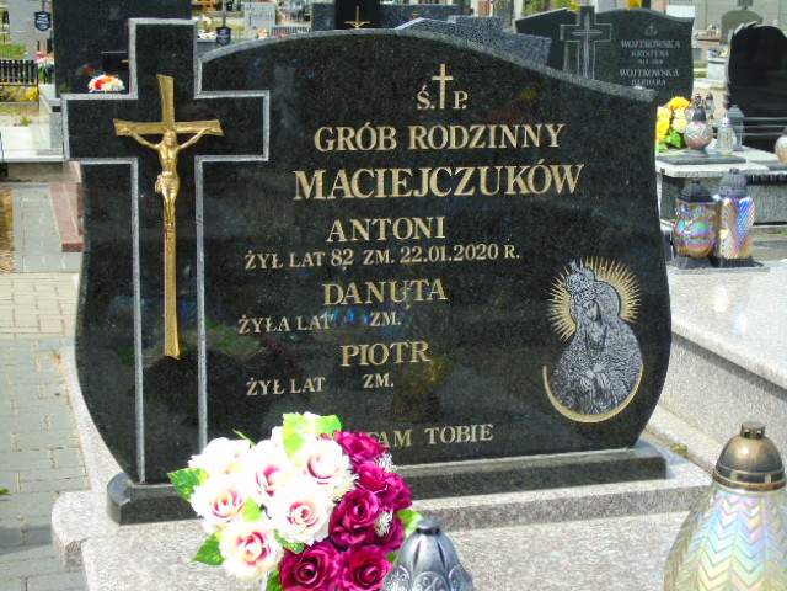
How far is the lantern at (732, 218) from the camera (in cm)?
535.0
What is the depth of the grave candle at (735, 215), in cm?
535.0
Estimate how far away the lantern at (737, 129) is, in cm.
990.0
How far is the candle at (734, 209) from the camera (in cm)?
535.0
